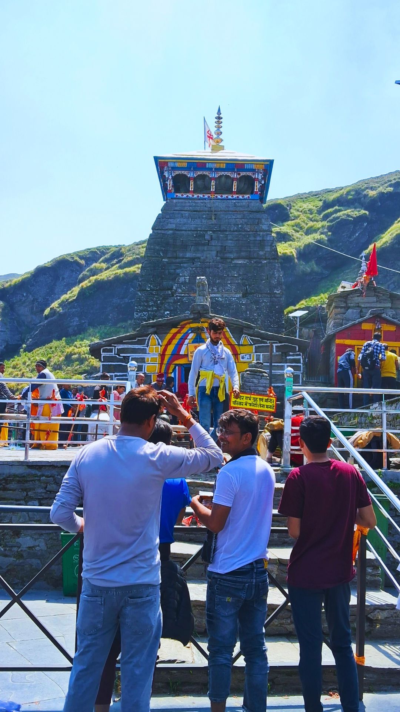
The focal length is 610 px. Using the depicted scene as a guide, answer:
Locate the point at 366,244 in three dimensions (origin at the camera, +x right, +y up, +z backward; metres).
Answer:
(16.28, 10.91, -59.38)

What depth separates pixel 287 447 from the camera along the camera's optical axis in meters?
7.45

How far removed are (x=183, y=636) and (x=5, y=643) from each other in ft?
8.06

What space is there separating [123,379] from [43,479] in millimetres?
9636

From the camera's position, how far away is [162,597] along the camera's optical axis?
11.3 ft

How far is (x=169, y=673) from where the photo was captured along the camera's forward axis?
4230mm

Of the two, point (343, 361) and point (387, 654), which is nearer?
point (387, 654)

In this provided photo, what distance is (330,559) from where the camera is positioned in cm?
341

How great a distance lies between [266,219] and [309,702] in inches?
950

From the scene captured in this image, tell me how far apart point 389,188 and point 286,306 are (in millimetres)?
20309

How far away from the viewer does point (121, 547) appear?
2883mm

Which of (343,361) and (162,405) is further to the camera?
(343,361)

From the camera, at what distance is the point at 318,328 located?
1076 inches

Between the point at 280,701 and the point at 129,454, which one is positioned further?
the point at 280,701

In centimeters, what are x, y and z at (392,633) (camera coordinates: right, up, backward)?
(167, -241, -527)

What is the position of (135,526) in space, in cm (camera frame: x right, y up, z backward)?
(-31, -81, -288)

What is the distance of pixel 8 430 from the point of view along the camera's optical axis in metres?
13.5

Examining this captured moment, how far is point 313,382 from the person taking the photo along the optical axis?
1930 cm

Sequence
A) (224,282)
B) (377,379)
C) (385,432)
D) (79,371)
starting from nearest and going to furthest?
(385,432)
(377,379)
(224,282)
(79,371)

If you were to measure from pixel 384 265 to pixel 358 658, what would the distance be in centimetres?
5047

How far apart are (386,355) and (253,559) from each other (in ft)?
32.7

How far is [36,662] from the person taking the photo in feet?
15.6

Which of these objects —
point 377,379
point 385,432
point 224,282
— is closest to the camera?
point 385,432
